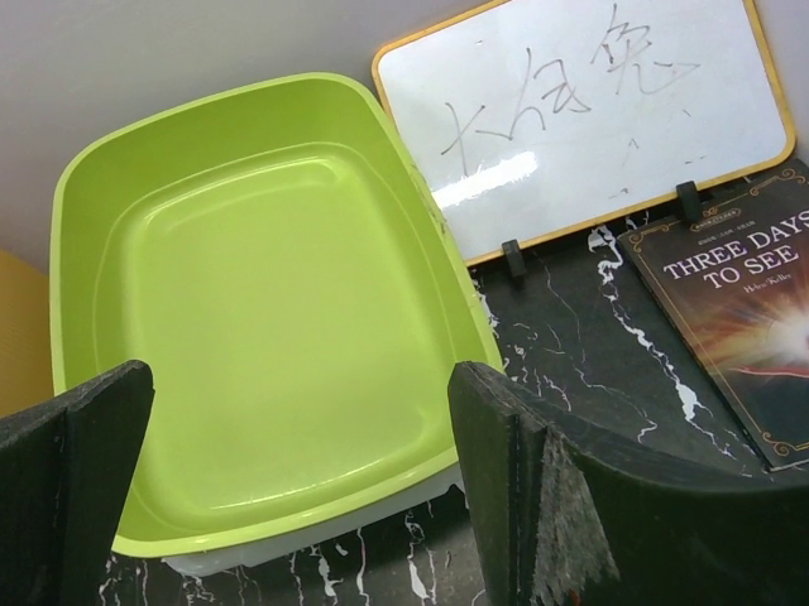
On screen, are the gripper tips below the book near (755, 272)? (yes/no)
Yes.
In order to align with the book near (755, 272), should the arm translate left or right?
Right.
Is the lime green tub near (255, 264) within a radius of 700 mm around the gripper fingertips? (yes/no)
Yes.
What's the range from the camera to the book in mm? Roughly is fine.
419 mm.
